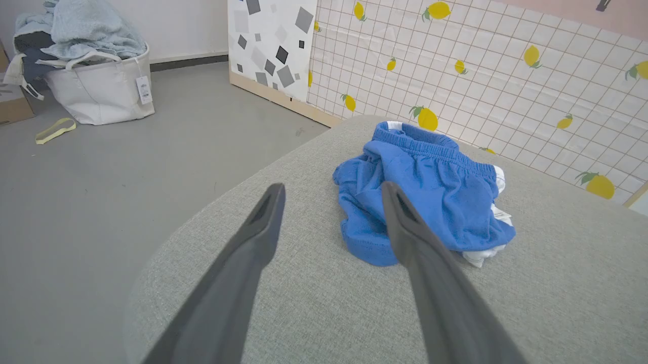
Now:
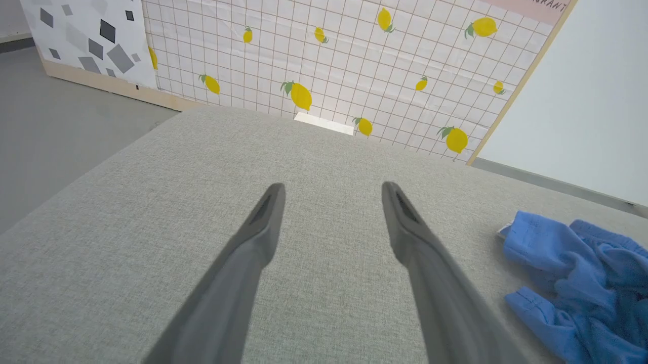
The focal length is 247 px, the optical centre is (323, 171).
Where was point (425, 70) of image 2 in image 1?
[571, 108]
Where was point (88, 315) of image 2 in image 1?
[332, 213]
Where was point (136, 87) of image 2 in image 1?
[290, 99]
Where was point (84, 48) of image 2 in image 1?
[261, 66]
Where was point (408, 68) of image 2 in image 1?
[551, 104]
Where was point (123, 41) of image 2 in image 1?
[291, 63]
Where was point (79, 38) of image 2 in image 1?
[260, 58]
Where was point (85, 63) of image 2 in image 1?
[258, 77]
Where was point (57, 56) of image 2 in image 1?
[241, 70]
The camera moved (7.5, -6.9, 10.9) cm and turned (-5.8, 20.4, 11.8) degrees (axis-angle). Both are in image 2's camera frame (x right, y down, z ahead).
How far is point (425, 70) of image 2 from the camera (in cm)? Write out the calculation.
Match in image 1: (571, 108)
Lens distortion: too large to triangulate
Depth by eye ≈ 76.9 cm
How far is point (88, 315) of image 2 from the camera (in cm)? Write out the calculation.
Match in image 1: (332, 213)
Lens distortion: too large to triangulate
Depth by eye ≈ 15.0 cm
